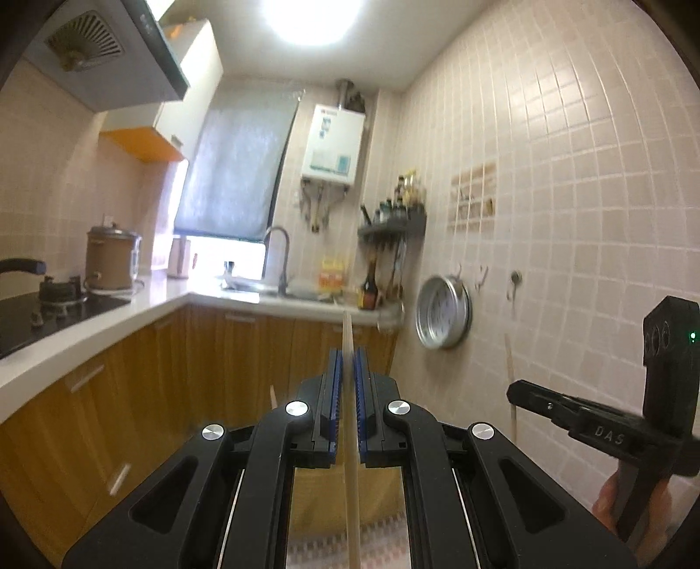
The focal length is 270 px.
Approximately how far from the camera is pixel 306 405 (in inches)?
3.20

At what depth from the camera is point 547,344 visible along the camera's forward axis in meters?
0.508

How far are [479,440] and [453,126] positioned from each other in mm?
1262

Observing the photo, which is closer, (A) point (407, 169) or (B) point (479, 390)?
(B) point (479, 390)

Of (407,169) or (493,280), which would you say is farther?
(407,169)

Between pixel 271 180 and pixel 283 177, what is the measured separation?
0.084 m

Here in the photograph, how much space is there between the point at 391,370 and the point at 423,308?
460 millimetres

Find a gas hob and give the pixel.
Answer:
(57, 302)

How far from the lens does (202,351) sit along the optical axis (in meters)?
1.118

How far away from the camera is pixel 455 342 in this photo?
849 mm

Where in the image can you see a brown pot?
(109,258)

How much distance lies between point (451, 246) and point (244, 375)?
108.9 cm

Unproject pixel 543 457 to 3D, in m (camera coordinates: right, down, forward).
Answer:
(0.459, 0.398, 0.421)

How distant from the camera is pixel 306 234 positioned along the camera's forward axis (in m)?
1.733

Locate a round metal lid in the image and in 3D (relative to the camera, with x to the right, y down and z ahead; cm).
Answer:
(442, 311), at (35.0, 8.4, 97.5)

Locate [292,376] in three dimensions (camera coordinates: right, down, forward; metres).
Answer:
(-0.282, 0.419, 1.239)

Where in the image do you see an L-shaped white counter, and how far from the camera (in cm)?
[144,306], 69.6 cm

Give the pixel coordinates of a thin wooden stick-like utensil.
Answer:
[350, 437]

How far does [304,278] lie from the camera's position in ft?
5.791

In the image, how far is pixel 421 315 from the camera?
1.045m

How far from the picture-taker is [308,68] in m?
1.385
